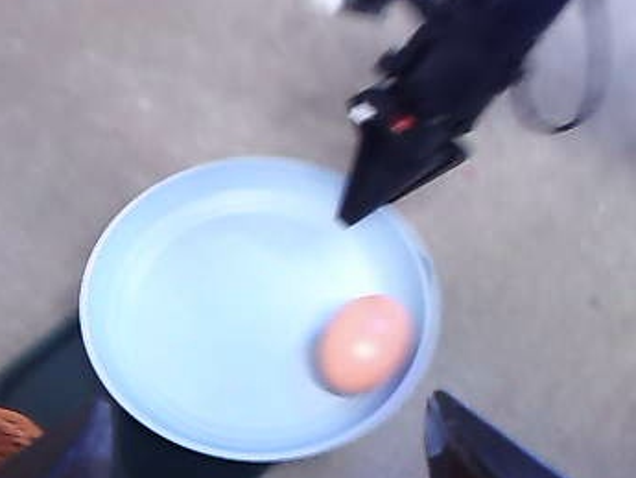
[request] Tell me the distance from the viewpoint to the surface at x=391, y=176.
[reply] 50.8cm
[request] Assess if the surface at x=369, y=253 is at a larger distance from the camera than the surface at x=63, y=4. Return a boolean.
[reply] false
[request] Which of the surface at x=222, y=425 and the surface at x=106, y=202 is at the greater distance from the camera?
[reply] the surface at x=106, y=202
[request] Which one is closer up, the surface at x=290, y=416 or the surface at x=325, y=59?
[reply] the surface at x=290, y=416
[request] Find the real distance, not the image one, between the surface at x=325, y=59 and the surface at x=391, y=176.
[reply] 26.4cm
